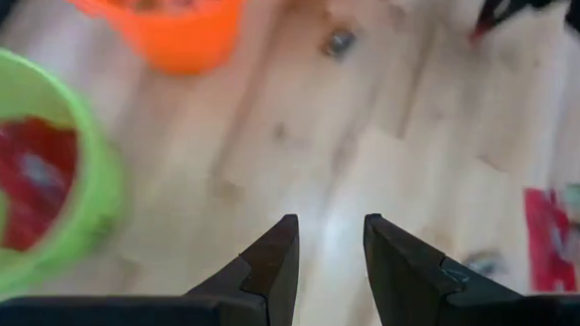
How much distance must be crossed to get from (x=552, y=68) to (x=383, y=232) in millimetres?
458

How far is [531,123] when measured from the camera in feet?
1.236

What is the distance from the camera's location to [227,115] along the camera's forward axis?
33.4 cm

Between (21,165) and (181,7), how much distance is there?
203 mm

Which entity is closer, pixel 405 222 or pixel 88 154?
pixel 88 154

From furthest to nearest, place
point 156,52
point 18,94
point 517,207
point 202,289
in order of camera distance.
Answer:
1. point 517,207
2. point 156,52
3. point 18,94
4. point 202,289

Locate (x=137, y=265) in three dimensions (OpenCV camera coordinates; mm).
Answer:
(-137, 92, 296)

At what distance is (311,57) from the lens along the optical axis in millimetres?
358

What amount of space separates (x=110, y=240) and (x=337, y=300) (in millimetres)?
218

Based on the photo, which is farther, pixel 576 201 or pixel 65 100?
pixel 576 201

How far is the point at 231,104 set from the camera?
33.6 centimetres

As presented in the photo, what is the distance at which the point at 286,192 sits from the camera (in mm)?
325

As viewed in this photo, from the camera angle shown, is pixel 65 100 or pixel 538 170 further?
pixel 538 170

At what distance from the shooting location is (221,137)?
32.8 centimetres

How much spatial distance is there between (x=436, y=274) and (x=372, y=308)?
0.281m

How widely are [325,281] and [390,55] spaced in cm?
25.7

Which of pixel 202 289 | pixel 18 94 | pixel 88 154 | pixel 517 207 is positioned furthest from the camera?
pixel 517 207

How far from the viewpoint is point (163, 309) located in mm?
35

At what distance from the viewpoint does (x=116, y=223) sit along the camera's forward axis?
0.987 ft

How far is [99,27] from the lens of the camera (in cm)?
33.5

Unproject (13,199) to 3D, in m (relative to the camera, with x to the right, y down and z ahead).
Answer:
(-0.225, 0.030, 0.271)

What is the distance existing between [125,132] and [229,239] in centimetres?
14.3

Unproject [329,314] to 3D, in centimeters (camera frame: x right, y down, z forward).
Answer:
(3.8, 14.5, 30.7)
